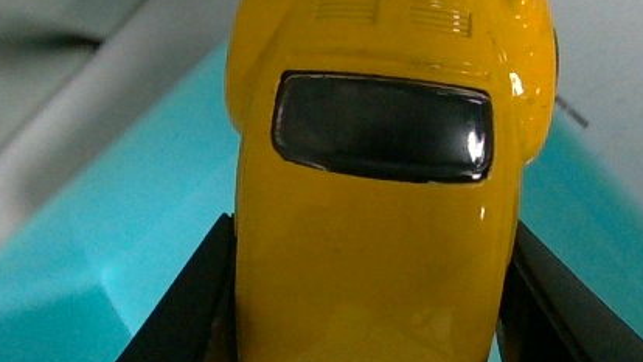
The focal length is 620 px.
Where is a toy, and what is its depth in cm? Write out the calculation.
Location: (385, 174)
Edges: (238, 174), (521, 174)
Size in pixels = 521 - 238 = 283 px
Real size ≈ 3.5 cm
Distance = focal length × real size / size in pixels = 620 × 3.5 / 283 = 7.7 cm
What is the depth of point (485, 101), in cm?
7.4
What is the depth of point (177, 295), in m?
0.07
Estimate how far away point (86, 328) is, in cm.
31.9
